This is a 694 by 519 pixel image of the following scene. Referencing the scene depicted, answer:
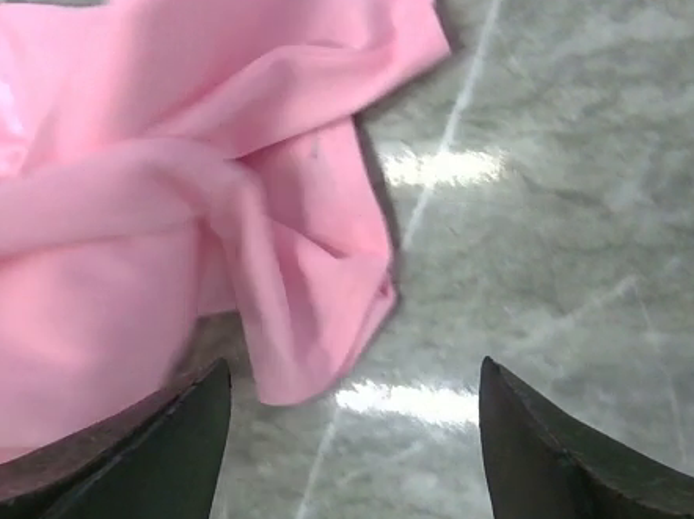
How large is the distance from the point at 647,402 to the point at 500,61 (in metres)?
0.135

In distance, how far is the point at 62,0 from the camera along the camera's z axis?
12.71 inches

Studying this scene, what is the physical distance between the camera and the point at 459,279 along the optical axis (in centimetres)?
24.0

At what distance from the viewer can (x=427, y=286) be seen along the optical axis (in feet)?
0.805

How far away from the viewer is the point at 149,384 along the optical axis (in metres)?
0.249

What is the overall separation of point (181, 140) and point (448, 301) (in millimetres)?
119

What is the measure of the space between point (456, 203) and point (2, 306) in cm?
17.0

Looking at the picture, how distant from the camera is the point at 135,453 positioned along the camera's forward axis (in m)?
0.091

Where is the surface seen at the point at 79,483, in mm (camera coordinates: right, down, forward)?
(-34, 28, 77)

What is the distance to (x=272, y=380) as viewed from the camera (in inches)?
10.32

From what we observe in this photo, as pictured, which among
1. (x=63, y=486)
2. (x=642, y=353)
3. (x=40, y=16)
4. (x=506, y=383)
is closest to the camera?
(x=63, y=486)

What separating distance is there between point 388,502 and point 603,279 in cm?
12.9

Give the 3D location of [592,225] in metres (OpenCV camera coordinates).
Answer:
(0.088, -0.012, 0.218)

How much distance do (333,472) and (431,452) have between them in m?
0.048

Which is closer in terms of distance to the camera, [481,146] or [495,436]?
[495,436]

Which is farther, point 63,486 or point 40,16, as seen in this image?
point 40,16

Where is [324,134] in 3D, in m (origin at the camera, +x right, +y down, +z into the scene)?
(-0.009, -0.050, 0.254)

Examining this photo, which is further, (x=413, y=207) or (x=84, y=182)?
(x=413, y=207)

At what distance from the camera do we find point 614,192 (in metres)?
0.214

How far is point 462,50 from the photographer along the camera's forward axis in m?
0.236

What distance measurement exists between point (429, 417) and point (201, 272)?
111 millimetres

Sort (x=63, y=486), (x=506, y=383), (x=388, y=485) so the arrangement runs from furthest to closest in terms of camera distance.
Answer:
(x=388, y=485)
(x=506, y=383)
(x=63, y=486)

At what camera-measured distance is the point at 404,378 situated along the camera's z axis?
0.251 metres
